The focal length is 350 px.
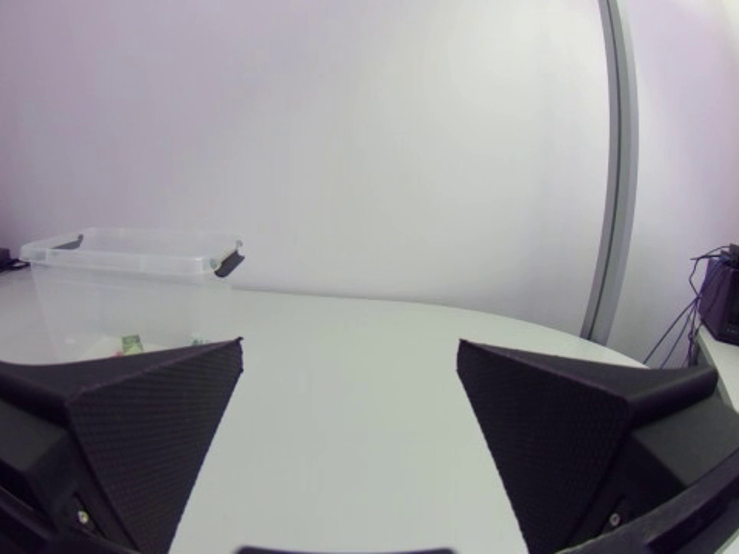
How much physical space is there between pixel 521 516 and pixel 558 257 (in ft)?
2.949

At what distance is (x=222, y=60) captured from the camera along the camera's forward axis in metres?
0.639

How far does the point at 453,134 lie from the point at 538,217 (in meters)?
0.297

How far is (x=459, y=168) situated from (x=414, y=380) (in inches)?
19.65

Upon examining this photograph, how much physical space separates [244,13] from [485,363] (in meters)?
0.876

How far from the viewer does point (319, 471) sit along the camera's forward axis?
0.292 meters

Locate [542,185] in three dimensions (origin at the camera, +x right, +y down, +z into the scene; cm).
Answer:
(43.2, -22.1, 77.2)

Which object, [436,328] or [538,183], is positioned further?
[538,183]

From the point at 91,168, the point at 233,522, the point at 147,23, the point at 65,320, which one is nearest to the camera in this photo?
the point at 233,522

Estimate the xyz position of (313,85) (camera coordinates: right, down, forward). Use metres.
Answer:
(-0.120, -0.417, 0.676)

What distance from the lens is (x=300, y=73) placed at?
664 millimetres

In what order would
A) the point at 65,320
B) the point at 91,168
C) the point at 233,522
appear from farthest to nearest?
the point at 91,168, the point at 65,320, the point at 233,522

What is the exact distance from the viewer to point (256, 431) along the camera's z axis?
0.335 meters

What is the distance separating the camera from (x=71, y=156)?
2.175ft

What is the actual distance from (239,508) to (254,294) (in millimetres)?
570

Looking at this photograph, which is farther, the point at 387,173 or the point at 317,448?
the point at 387,173

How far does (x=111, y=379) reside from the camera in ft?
0.155

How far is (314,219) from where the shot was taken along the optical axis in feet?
2.512

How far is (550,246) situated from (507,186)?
20.2cm

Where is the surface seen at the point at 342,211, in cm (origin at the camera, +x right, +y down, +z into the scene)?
(-5.9, -14.5, 76.4)

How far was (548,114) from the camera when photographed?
0.720 m

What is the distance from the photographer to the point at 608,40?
0.482 m

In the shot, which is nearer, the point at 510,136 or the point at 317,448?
the point at 317,448
